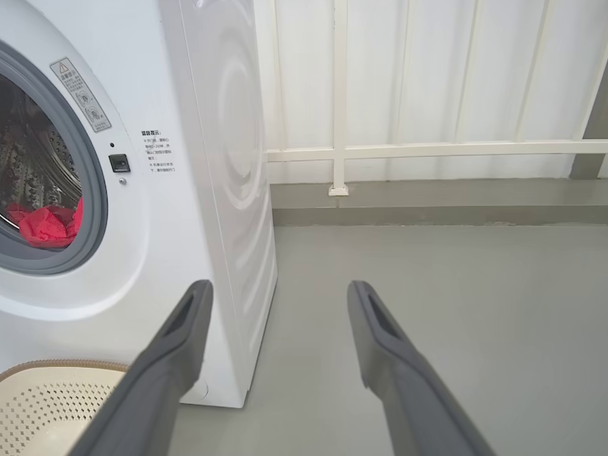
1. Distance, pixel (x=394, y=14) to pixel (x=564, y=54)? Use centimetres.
54.8 centimeters
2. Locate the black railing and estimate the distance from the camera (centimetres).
I can't tell, because I don't see any black railing.
